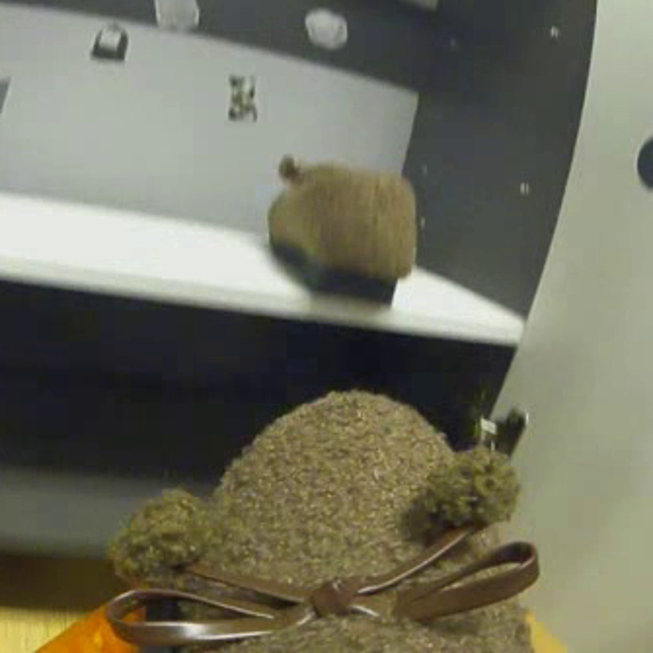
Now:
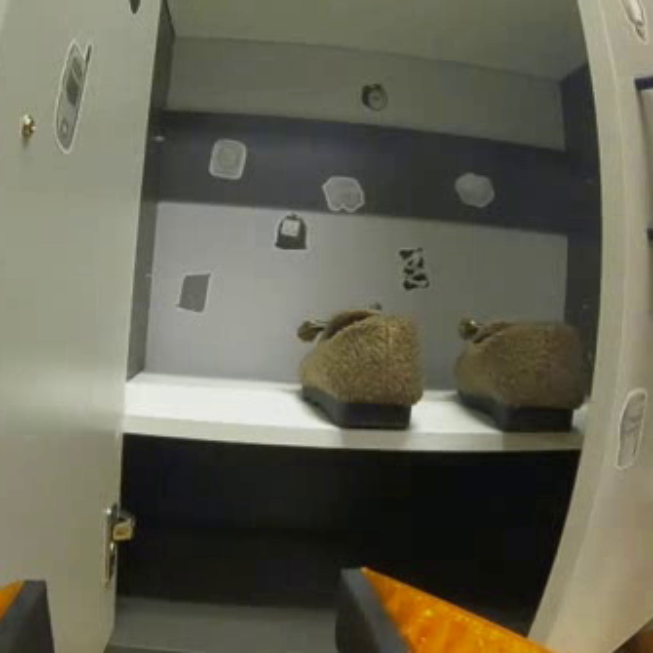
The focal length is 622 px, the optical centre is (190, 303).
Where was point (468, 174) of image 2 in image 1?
[322, 12]
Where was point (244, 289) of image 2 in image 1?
[48, 100]
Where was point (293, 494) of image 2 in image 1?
[85, 331]
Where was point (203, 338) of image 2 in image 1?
out of view
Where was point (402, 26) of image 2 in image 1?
out of view
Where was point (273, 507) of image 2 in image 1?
[64, 344]
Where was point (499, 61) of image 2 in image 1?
out of view
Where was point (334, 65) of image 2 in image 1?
out of view
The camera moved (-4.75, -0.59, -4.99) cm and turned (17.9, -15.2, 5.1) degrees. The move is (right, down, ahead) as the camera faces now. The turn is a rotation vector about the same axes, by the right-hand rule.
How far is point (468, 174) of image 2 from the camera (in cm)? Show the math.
In image 1: (322, 12)
Lens distortion: too large to triangulate
Depth ≈ 69.7 cm
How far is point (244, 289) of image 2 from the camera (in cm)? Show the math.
In image 1: (48, 100)
Lens distortion: too large to triangulate
Depth ≈ 72.9 cm
